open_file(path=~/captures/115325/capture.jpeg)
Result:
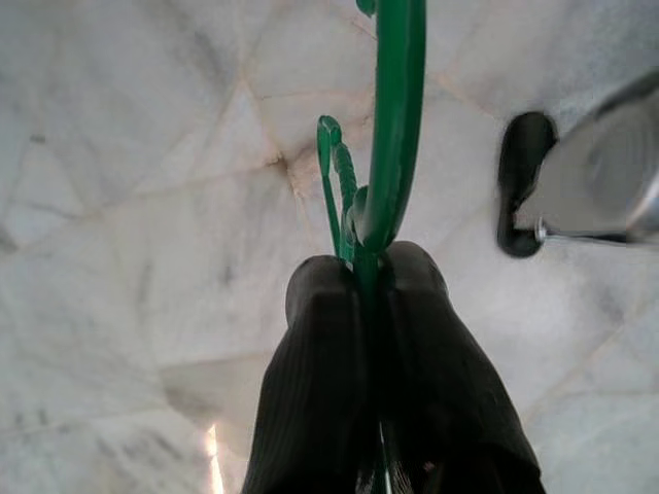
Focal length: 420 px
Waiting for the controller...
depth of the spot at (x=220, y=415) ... 80.0 cm
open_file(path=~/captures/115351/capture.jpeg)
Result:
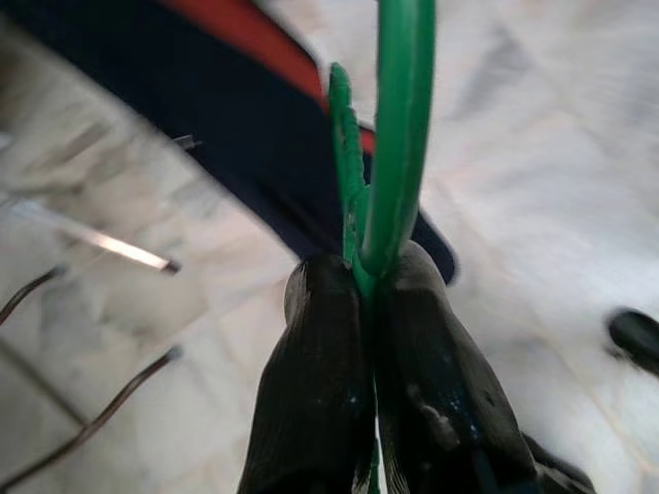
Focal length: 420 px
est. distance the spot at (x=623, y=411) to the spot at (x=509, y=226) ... 36.6 cm
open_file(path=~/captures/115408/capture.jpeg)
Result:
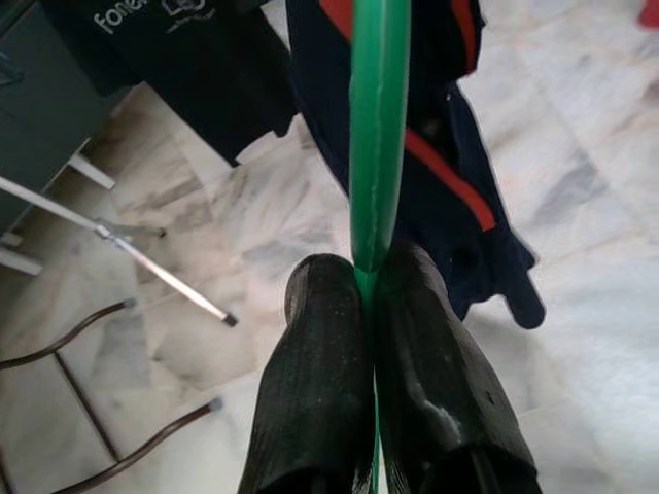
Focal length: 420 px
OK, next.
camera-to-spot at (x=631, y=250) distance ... 83.7 cm
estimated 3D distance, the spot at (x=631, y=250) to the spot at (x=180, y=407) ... 107.6 cm
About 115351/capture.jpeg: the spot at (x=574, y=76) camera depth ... 85.7 cm
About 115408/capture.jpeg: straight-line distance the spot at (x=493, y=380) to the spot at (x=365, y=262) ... 3.1 cm
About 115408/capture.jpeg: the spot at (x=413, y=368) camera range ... 6.0 cm
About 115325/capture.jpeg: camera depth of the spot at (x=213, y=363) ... 77.7 cm
